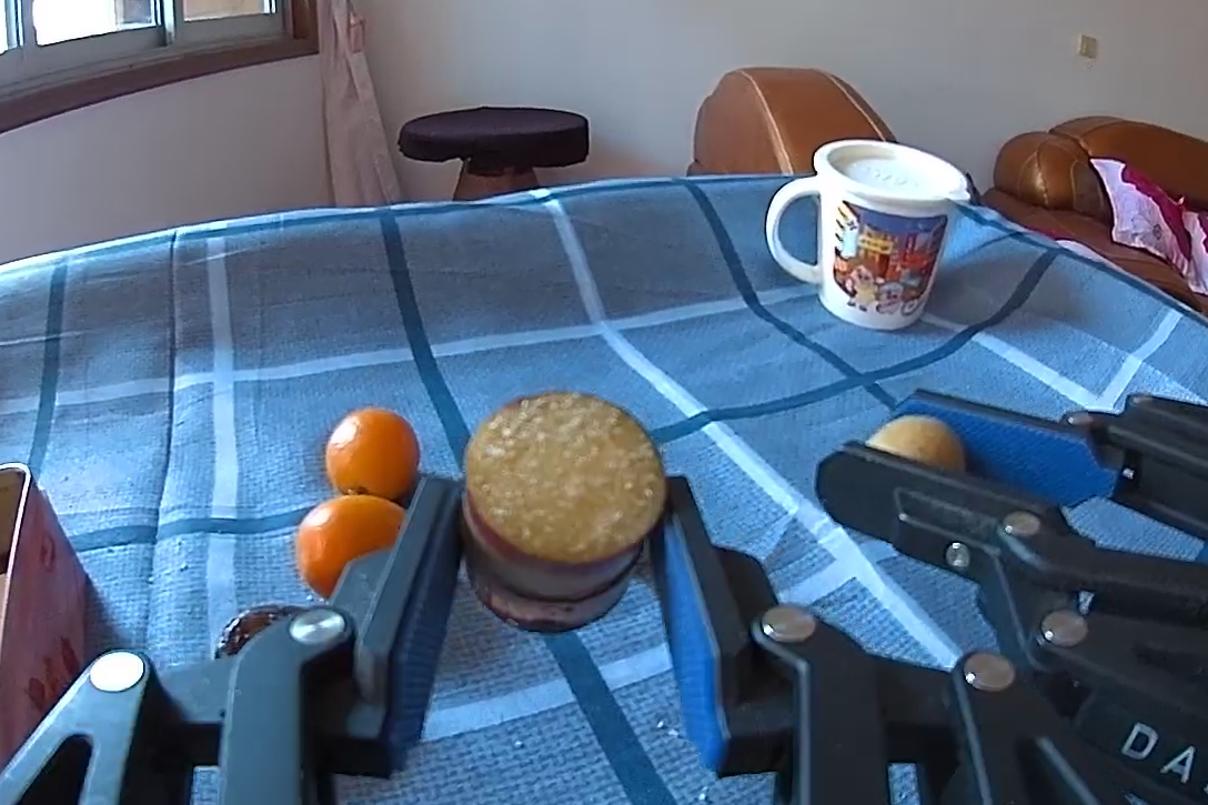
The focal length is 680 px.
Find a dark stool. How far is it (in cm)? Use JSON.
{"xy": [493, 139], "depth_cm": 195.8}
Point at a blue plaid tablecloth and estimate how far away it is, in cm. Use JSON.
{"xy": [130, 366], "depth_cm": 30.8}
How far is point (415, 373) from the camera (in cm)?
33.7
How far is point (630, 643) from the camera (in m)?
0.195
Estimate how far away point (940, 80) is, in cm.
213.8
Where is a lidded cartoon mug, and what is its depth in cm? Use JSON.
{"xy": [879, 250], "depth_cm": 36.5}
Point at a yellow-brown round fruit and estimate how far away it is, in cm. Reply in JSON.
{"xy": [918, 444], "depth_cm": 12.8}
